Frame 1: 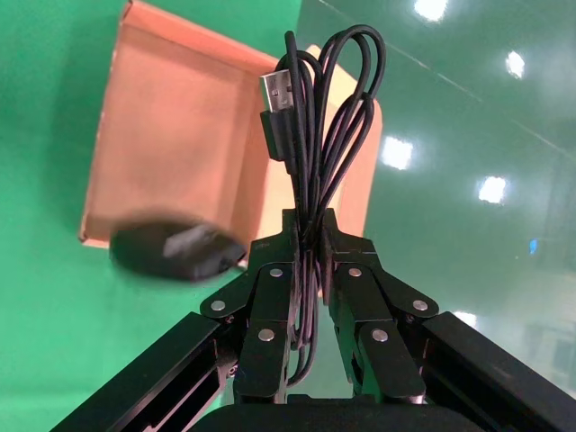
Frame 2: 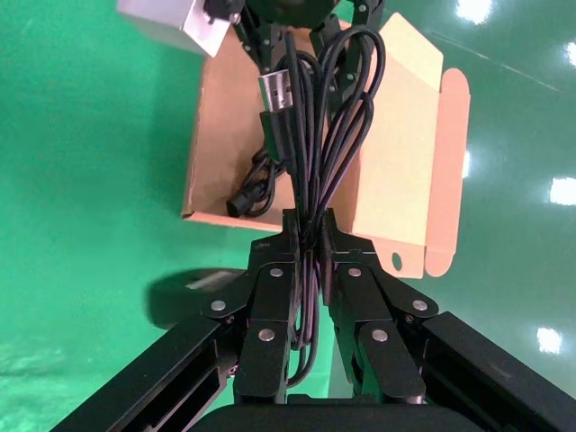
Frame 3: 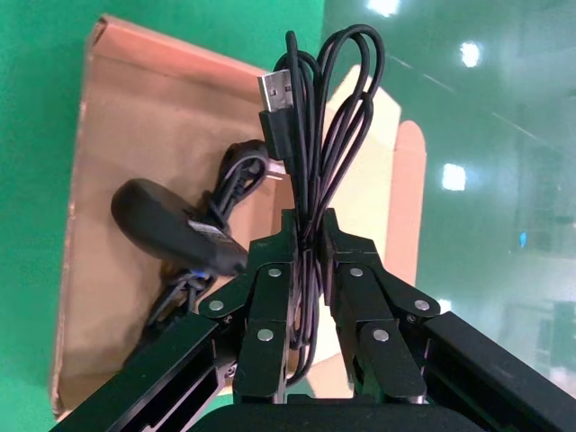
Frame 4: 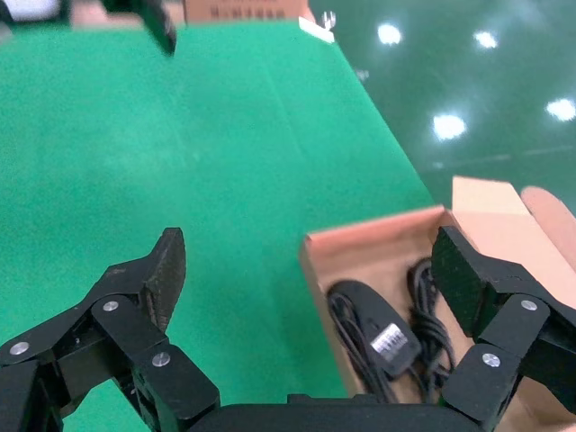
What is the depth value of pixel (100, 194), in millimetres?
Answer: 468mm
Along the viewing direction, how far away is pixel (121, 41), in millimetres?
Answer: 645mm
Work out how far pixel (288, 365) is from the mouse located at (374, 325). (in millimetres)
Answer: 91mm
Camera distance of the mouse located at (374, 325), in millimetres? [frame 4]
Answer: 380mm
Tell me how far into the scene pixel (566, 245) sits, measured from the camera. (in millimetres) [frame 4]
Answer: 471mm
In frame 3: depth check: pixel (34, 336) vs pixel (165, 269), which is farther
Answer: pixel (165, 269)
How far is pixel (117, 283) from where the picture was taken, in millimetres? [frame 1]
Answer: 411mm
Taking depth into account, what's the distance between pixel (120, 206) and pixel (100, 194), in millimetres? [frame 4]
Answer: 32mm
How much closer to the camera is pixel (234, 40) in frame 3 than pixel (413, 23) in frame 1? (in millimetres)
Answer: 287mm
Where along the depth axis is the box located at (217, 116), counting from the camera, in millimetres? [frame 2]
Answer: 412mm
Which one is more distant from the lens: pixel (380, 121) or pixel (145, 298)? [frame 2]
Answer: pixel (380, 121)
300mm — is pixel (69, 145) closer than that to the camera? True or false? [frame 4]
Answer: false
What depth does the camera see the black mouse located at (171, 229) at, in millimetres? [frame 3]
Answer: 251mm
